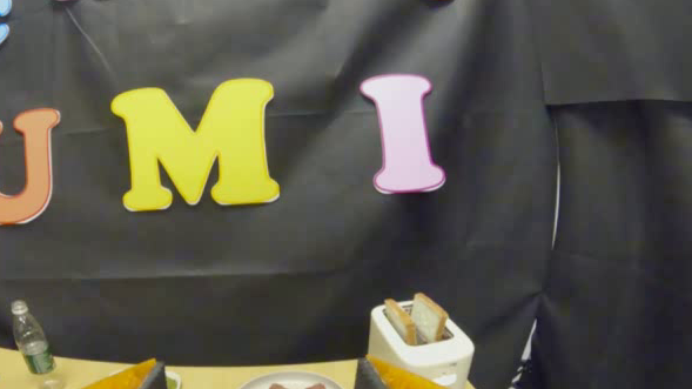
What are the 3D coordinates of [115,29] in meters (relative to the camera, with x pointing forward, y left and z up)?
(0.715, 0.523, 0.474)

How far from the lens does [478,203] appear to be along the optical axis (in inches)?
36.89

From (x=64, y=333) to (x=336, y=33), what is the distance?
1.089 m

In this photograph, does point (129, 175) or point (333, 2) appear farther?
point (333, 2)

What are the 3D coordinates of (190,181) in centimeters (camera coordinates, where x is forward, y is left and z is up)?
(78.1, 33.6, 3.5)

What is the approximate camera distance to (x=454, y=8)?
36.45 inches

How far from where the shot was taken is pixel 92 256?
717mm

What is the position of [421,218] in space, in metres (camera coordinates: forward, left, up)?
(0.905, -0.184, -0.061)

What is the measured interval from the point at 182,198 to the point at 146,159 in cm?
13.1

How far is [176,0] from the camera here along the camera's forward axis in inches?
29.70

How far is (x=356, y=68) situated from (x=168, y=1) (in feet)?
1.640

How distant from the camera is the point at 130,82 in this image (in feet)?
2.410

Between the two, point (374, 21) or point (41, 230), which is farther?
point (374, 21)

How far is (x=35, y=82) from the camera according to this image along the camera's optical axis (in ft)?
2.150

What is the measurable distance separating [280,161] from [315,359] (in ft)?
1.798

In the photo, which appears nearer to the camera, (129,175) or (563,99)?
(129,175)

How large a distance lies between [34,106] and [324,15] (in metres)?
0.757

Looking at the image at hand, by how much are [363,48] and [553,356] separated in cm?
105.7

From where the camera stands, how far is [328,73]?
0.851m

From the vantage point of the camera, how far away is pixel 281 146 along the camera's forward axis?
0.829 m

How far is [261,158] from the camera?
0.819 m
